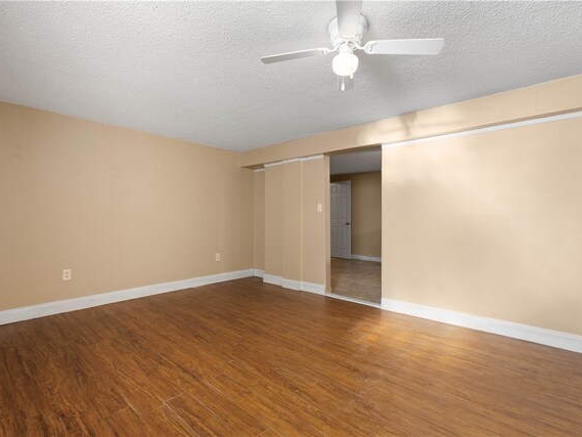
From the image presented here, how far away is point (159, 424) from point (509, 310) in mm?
3219

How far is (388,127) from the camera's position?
11.2 feet

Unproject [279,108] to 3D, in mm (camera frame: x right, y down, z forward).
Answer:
(-139, -1262, 3067)

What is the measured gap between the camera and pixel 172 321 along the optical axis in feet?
9.79

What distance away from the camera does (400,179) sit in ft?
11.3

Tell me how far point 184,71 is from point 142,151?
2.15 meters

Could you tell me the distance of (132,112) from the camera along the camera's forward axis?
3109 millimetres

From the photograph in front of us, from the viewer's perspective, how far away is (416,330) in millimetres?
2877

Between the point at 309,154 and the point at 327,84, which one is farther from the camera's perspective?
the point at 309,154

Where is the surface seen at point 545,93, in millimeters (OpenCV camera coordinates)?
(2313, -1138, 2521)

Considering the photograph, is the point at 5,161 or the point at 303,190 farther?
the point at 303,190

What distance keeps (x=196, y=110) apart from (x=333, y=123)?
1.75 metres

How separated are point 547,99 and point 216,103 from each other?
3.18 meters

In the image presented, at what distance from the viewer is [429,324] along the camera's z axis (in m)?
3.03

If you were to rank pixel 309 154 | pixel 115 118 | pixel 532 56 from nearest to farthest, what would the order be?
pixel 532 56 < pixel 115 118 < pixel 309 154

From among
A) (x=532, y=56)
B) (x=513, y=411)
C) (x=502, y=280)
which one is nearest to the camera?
(x=513, y=411)

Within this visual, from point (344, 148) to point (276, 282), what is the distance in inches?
102

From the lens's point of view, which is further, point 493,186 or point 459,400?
point 493,186

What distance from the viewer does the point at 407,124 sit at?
10.7 feet

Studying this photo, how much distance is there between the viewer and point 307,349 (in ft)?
7.92

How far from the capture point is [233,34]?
1776mm

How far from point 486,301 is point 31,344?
4.50m

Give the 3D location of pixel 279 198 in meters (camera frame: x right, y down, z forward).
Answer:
(-0.22, -0.37, 4.85)
